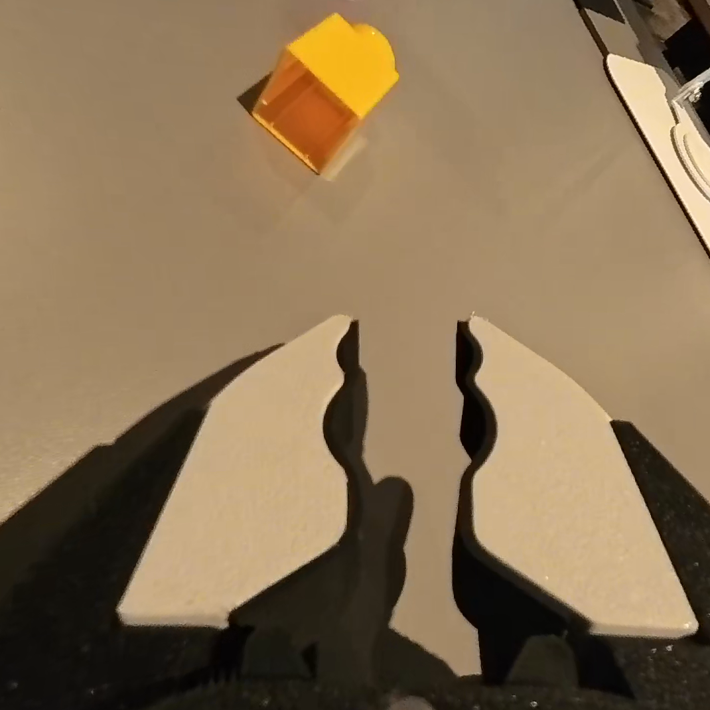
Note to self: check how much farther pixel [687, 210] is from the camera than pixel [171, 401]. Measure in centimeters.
25.3 cm
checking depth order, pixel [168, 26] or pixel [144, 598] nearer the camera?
Pixel [144, 598]
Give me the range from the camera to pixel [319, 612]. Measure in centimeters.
7.4 cm
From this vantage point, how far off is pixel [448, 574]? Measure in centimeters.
16.6 cm
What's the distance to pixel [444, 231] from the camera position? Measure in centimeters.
23.0 cm
